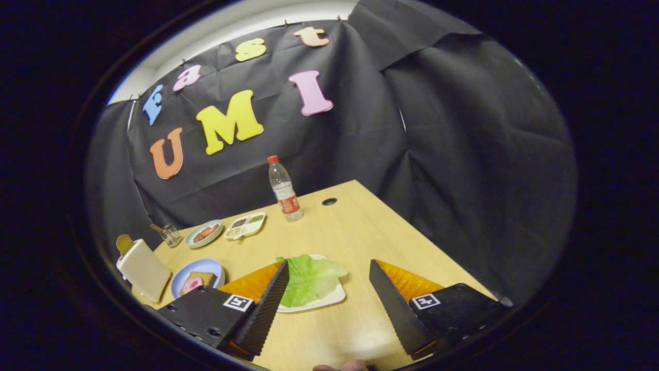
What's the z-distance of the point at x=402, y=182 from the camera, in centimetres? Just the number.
92.3

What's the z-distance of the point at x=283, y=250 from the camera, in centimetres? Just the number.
35.2

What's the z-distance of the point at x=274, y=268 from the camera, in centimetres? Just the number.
11.9

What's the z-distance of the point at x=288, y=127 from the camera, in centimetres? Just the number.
75.3

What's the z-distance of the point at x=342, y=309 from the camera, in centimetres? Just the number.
17.0

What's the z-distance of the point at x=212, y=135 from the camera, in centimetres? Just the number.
66.7

